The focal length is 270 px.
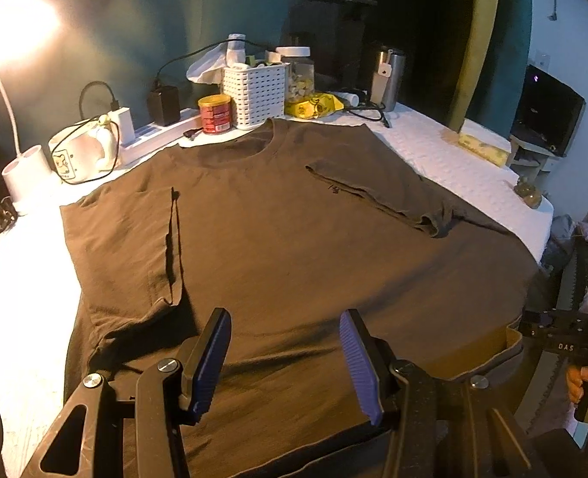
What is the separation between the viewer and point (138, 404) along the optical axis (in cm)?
5.2

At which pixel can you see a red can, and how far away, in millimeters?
(214, 114), 400 millimeters

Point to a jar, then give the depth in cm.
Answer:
[299, 71], 42.6 cm

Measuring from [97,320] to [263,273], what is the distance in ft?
0.487

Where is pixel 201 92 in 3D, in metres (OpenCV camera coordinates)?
(-0.171, -0.277, 0.426)

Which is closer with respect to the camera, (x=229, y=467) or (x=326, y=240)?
(x=229, y=467)

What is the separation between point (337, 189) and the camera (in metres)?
0.314

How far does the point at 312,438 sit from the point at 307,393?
0.032 metres

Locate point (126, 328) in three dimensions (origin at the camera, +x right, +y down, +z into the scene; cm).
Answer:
(-12.1, 6.4, 15.6)

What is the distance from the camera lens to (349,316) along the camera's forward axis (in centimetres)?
10.6

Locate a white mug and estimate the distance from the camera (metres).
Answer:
(81, 153), 0.296 metres

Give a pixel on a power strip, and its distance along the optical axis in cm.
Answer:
(159, 136), 38.2 cm

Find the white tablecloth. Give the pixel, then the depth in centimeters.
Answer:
[461, 166], 40.4 centimeters

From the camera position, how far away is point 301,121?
47.6cm

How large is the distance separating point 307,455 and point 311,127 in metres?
0.438

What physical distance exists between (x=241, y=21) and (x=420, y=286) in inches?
19.07

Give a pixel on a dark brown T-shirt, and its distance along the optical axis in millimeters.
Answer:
(288,231), 260 millimeters

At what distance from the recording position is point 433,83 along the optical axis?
80.4 cm

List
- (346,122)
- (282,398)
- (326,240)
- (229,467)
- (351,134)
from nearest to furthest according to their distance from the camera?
(229,467)
(282,398)
(326,240)
(351,134)
(346,122)

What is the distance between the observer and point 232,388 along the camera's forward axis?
0.498 feet

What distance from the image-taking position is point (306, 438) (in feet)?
0.432

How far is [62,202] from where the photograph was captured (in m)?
0.281

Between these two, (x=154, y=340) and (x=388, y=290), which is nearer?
(x=154, y=340)
